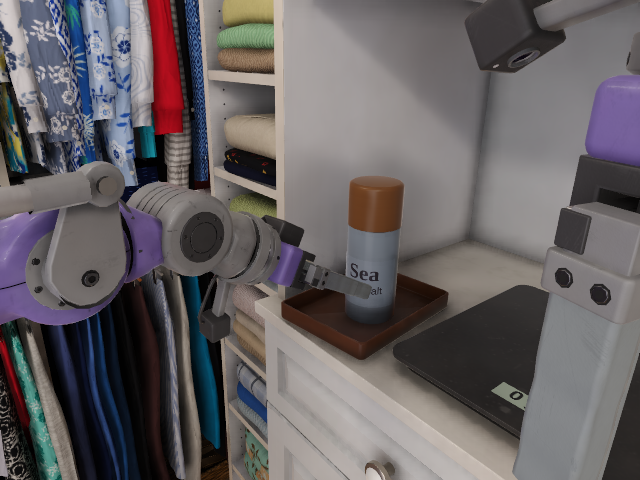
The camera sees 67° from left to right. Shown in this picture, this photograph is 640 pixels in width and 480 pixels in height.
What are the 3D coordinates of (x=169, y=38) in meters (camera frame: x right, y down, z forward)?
(-0.342, -0.458, 1.097)

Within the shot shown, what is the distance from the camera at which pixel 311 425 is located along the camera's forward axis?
67.7 cm

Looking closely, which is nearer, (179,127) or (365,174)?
(365,174)

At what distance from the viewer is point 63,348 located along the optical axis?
1225 mm

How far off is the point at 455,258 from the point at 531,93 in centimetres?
31.1

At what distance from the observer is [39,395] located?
115.5 centimetres

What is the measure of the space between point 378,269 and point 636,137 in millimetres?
515

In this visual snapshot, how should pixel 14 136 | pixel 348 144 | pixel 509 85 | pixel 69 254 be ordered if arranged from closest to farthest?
pixel 69 254 → pixel 348 144 → pixel 509 85 → pixel 14 136

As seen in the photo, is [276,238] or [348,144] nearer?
[276,238]

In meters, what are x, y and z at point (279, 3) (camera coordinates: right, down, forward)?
(-0.049, -0.284, 0.579)

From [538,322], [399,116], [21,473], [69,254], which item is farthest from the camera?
[21,473]

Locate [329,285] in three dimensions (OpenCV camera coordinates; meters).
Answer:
(0.010, 0.047, 0.497)

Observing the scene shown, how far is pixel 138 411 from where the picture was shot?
1.415m

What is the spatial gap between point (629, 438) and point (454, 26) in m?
0.626

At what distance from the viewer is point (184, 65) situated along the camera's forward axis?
3.852 ft

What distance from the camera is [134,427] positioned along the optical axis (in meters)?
1.460

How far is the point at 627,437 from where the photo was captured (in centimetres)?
43.7

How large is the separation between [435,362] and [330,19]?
446mm

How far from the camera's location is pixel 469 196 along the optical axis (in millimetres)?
942

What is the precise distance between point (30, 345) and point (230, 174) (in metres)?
0.635

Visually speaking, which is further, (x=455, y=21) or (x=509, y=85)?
(x=509, y=85)

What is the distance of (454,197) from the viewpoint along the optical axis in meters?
0.912

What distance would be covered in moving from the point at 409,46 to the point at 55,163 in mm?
856
